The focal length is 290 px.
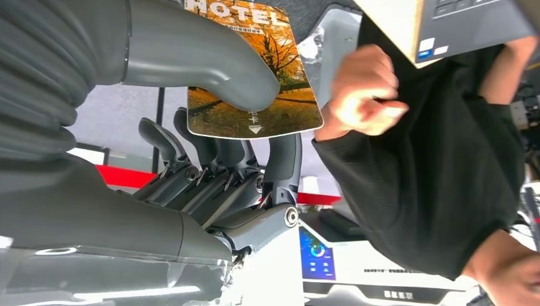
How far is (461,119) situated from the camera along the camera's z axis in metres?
0.586

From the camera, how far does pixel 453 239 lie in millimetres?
532

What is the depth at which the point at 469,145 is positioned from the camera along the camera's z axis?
57.2 cm

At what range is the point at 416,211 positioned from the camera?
548 millimetres

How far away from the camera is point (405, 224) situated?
1.793 feet

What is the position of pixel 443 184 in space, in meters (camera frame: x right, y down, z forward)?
(0.338, 0.060, 0.548)

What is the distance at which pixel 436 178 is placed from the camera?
0.551 meters

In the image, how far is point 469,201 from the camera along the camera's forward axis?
0.543 meters

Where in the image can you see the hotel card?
(292,70)

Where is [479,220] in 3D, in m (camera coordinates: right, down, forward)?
(0.399, 0.128, 0.533)

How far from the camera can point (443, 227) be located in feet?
1.753
